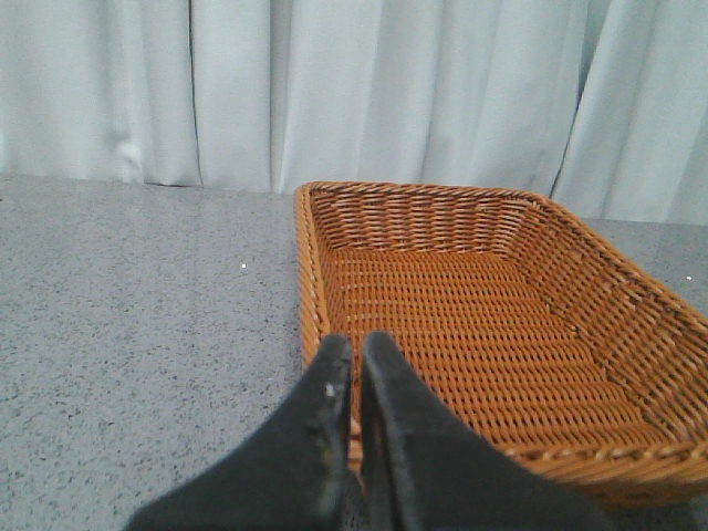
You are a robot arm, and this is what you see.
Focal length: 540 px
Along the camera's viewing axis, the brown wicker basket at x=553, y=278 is 45 cm out.
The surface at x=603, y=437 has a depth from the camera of 30 cm.
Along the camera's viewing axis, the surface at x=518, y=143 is 62 cm out.
